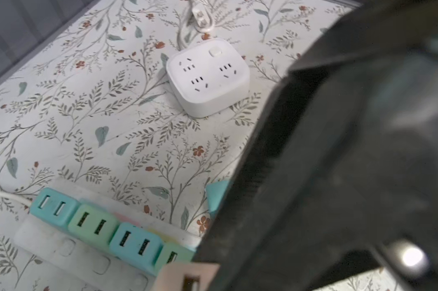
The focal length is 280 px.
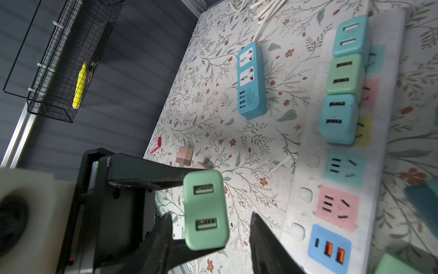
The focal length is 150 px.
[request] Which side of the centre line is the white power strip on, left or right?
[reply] Right
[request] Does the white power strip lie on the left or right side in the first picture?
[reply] Left
